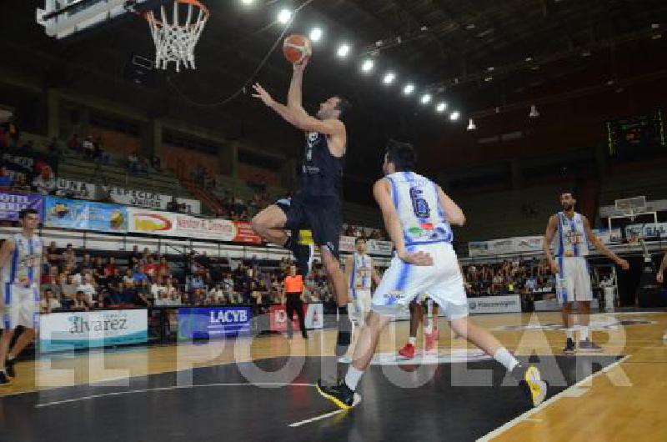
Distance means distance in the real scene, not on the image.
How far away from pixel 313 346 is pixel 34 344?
5.79m

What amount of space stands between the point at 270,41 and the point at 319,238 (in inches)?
714

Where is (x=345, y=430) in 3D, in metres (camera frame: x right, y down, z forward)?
(0.07, 1.24, 3.35)

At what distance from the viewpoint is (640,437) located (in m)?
2.94

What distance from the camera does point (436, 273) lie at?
150 inches

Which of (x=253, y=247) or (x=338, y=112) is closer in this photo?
(x=338, y=112)

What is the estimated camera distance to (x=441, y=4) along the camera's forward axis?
21688 millimetres

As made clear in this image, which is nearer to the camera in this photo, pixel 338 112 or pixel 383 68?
pixel 338 112

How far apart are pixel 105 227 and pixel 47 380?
9.74 meters

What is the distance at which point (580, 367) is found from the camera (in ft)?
17.9

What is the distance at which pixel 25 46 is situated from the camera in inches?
770

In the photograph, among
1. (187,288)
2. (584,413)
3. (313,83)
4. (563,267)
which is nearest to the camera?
(584,413)

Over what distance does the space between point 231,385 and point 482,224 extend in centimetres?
3064

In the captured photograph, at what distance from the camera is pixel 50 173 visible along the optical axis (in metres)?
16.9

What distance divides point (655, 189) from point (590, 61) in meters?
7.77

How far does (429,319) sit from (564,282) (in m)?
2.05

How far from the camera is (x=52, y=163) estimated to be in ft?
56.6

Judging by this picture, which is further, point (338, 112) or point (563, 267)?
point (563, 267)

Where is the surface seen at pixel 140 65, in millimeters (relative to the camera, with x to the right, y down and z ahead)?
(-6383, -5142, 18719)

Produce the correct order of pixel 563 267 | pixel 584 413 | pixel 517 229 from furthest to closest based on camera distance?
1. pixel 517 229
2. pixel 563 267
3. pixel 584 413

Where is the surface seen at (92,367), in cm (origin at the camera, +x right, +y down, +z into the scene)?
(-360, 219, 847)

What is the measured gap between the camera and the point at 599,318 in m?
14.1

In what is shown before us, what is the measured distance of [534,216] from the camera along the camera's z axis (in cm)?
3266
